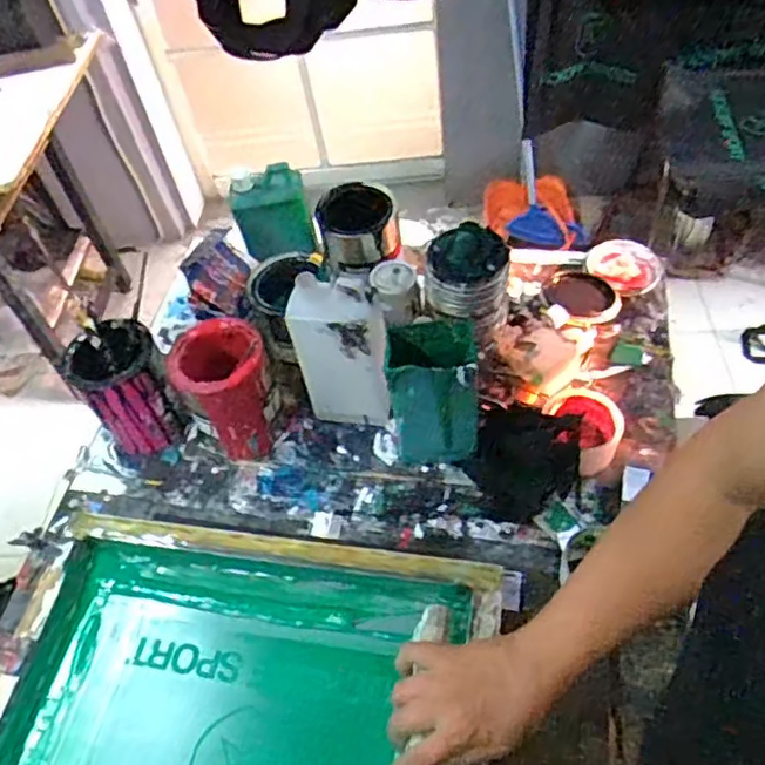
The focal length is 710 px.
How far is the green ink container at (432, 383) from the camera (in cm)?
79.8
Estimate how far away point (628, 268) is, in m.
1.035
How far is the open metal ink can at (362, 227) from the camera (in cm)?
93.5
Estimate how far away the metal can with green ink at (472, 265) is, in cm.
88.3
